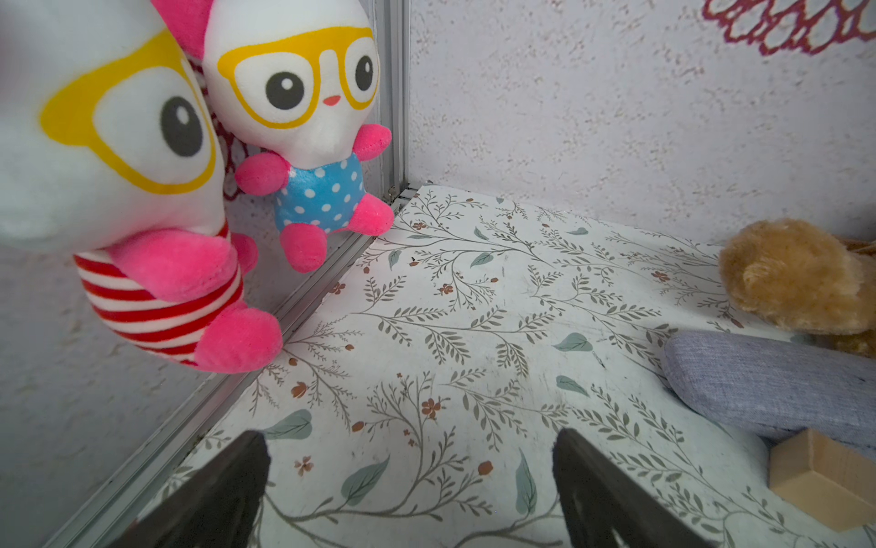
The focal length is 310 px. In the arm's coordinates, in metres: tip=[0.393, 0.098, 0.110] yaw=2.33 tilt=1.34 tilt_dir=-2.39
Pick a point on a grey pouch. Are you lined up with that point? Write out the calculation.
Grey pouch: at (776, 384)
Where the gripper would land if lowered vertically: (417, 533)
Offset right in the picture: about 0.213 m
Offset up in the picture: about 0.057 m
Picture right, in the arm's axes = (cos(yaw), sin(yaw)) = (cos(2.33), sin(2.33)) = (-0.688, 0.725)
Picture up, in the arm's axes = (-sin(yaw), cos(yaw)) = (-0.725, -0.688)
Move = offset right * picture right + offset up * picture up = 0.213 * (-0.688, 0.725) + 0.057 * (-0.725, -0.688) = (-0.188, 0.115) m
Goal = tip + move = (0.393, 0.098) + (-0.188, 0.115) = (0.205, 0.213) m
Distance to move = sqrt((-0.188)^2 + 0.115^2) = 0.220 m
Lined up (within 0.02 m)? 0.220 >= 0.02, so no
